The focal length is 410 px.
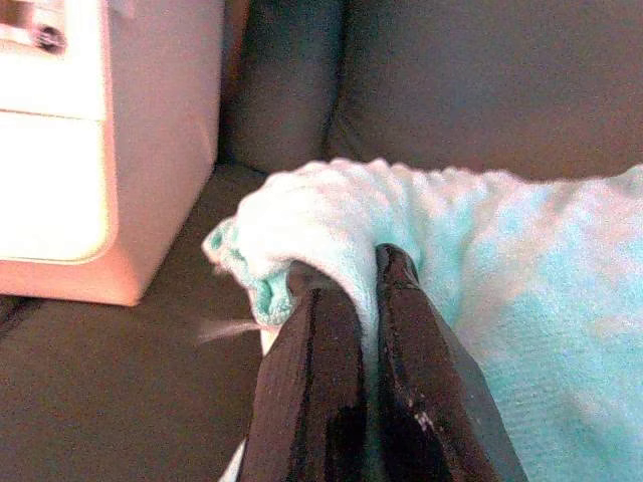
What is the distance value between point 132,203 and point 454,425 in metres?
0.28

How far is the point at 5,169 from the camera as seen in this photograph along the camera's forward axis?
0.680ft

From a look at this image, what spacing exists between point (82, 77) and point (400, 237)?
0.18 m

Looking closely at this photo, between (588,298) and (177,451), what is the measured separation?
281 mm

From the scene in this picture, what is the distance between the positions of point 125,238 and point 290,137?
1.087 ft

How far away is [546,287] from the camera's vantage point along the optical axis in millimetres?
97

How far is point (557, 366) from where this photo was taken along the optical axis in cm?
8.1

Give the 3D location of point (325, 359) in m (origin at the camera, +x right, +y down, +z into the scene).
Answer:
(0.000, 0.019, 0.064)

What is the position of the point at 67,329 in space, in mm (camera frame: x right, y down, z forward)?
(-205, 72, 325)

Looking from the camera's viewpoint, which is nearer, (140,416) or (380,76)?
(140,416)

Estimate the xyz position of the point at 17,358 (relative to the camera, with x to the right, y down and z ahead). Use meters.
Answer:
(-0.229, 0.089, 0.303)

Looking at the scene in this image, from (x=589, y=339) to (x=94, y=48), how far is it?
24.0 centimetres

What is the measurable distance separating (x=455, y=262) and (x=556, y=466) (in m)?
0.06

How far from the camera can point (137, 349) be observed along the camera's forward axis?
326mm

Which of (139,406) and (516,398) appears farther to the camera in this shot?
(139,406)

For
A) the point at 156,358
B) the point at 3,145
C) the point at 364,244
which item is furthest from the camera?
the point at 156,358

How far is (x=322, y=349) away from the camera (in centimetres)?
6.6

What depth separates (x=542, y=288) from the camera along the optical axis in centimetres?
9.7

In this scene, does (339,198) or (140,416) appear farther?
(140,416)

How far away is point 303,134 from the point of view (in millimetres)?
562

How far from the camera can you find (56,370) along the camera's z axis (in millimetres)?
302

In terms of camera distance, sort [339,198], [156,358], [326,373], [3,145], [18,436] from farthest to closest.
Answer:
[156,358]
[18,436]
[3,145]
[339,198]
[326,373]

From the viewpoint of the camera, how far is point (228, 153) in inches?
22.54
